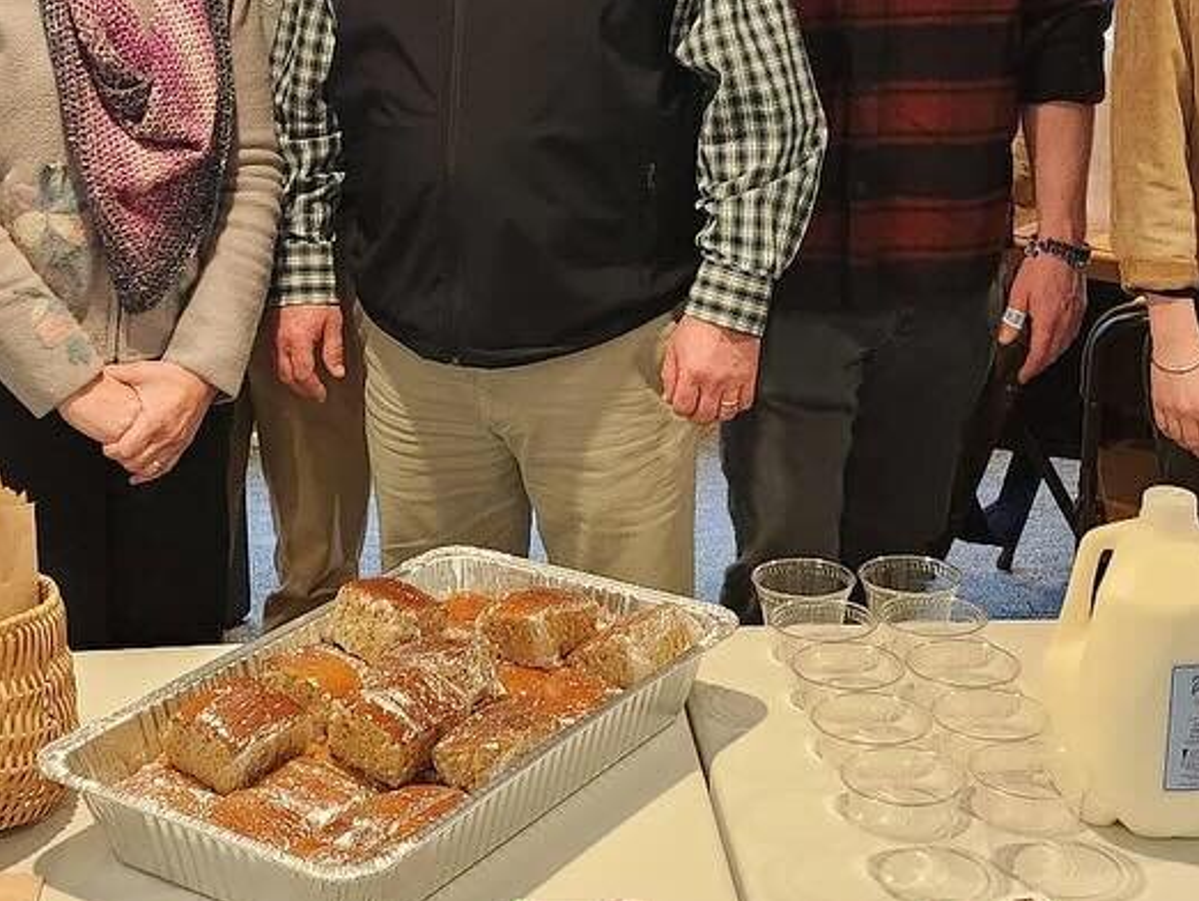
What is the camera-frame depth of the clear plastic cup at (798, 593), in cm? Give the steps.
Edge pixels: (752, 589), (854, 589)
Actual size across the view ≈ 8.0 cm
Size in the image = 854 - 752 = 102 px
Focal length ≈ 2210 px
Distance = focal length × actual size / size in the image = 2210 × 8.0 / 102 = 173.3 cm
